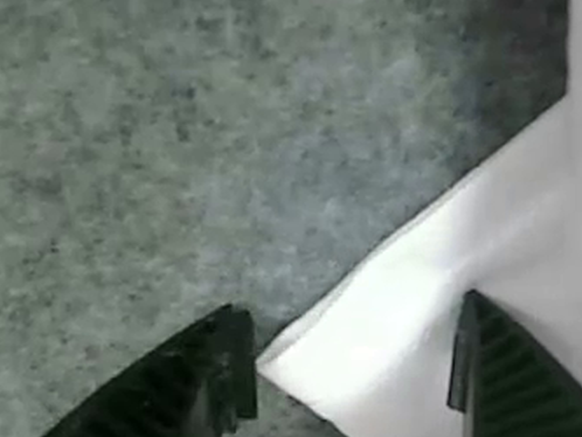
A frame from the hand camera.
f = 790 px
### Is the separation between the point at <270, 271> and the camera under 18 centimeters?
Yep

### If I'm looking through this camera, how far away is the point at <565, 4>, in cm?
10.2

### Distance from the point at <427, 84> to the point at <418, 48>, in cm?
0.5

